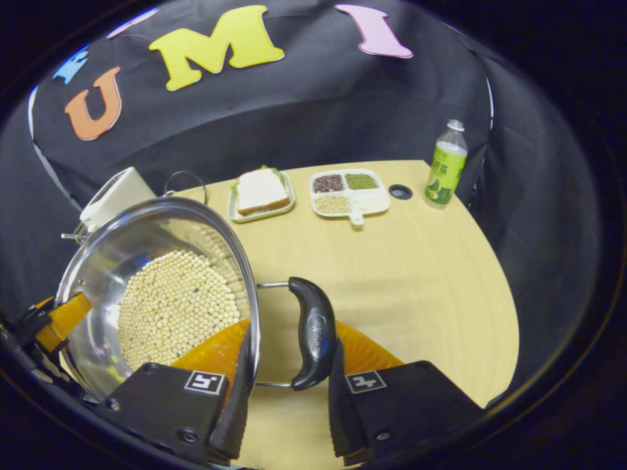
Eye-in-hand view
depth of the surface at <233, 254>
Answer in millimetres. 138 mm
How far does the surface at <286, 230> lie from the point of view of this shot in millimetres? 401 mm
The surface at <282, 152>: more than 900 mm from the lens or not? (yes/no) no
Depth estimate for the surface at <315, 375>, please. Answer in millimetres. 85 mm
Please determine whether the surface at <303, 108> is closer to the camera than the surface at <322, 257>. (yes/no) no
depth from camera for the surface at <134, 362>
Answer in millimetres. 122 mm
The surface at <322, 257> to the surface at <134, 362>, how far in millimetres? 329 mm
